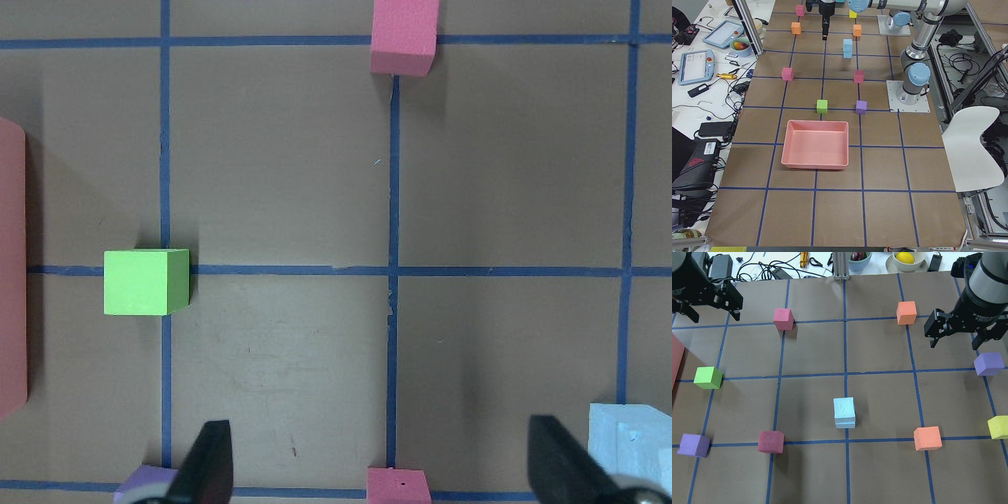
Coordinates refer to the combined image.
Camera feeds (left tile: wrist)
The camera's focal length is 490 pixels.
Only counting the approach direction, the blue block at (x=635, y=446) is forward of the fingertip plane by 0.266 m.
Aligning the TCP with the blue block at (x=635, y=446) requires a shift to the right.
